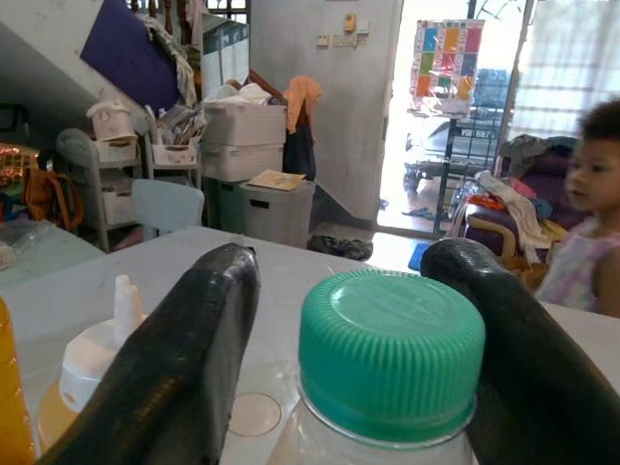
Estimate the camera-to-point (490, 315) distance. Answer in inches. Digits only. 2.7
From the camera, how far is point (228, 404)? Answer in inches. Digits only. 2.7
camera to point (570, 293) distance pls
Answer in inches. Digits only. 32.1
